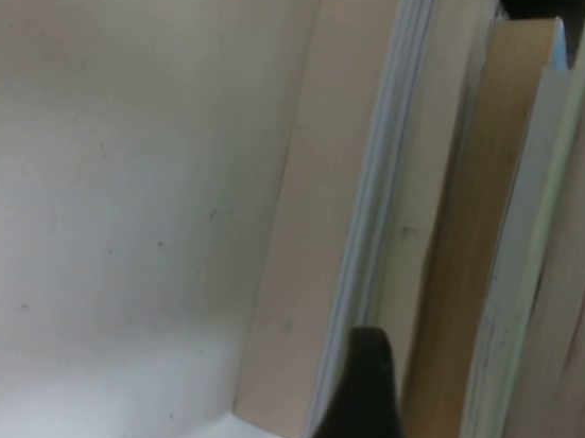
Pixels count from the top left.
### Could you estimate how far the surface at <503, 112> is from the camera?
approximately 22.5 centimetres

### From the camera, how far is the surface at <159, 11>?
approximately 16.4 centimetres

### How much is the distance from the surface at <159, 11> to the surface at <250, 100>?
approximately 5.2 centimetres

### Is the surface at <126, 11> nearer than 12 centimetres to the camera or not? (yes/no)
no

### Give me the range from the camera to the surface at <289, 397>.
approximately 22.8 centimetres

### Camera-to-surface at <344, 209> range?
approximately 22.7 centimetres

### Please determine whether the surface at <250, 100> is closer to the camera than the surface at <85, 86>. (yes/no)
no

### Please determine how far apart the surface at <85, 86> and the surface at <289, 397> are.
approximately 13.2 centimetres

